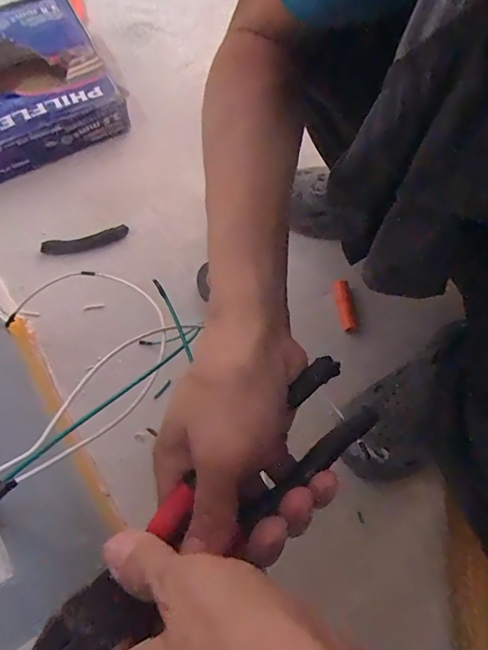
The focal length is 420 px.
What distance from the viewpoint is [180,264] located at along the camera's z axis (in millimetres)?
630

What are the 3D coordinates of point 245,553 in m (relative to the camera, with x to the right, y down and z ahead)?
(0.001, 0.108, 0.195)

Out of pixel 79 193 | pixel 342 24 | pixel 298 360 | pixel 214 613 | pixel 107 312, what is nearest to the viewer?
pixel 214 613

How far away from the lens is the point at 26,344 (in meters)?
0.532

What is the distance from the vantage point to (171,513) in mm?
209

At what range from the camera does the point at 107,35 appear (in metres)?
0.817

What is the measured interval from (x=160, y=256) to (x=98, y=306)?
0.383 ft

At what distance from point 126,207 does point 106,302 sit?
168 millimetres

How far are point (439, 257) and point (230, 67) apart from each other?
0.656ft

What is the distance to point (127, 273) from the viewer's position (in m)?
0.612

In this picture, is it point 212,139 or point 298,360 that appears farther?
point 212,139

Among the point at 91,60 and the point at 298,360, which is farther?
the point at 91,60

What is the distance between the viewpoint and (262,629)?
0.431ft

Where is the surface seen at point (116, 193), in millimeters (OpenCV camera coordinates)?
(-205, -210, 673)

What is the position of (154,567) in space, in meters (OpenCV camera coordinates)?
(-0.037, 0.101, 0.172)

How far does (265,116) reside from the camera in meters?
0.297

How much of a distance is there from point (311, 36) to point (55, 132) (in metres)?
0.530

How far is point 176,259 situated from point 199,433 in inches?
18.44

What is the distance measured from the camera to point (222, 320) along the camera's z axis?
21.3 centimetres

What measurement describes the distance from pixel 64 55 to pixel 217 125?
56.2 centimetres

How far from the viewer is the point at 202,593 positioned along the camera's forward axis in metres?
0.148

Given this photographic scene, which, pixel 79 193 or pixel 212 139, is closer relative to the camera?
pixel 212 139

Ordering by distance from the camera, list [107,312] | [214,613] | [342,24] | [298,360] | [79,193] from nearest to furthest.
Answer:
1. [214,613]
2. [298,360]
3. [342,24]
4. [107,312]
5. [79,193]
